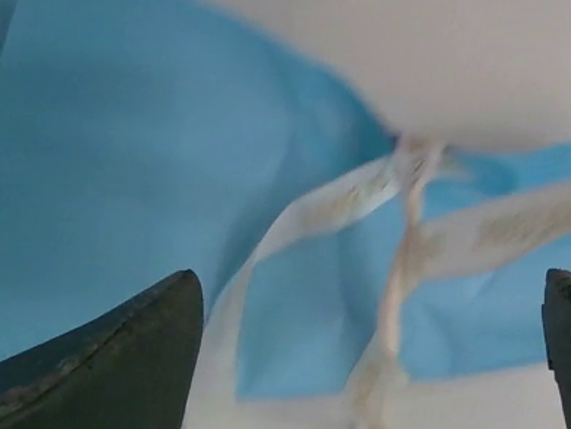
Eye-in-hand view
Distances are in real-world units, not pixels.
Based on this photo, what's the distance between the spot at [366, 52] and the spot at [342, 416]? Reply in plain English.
I'd say 22.0 cm.
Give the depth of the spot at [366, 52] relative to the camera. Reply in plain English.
Its depth is about 37.7 cm.
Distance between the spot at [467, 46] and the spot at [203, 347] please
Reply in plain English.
It's about 23.0 cm.
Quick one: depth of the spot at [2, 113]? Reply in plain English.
Looks like 33.1 cm.
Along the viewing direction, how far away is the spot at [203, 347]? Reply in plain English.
About 33.4 cm.
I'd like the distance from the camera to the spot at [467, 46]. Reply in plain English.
Approximately 37.0 cm.
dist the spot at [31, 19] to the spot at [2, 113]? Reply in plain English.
Straight line: 5.3 cm.
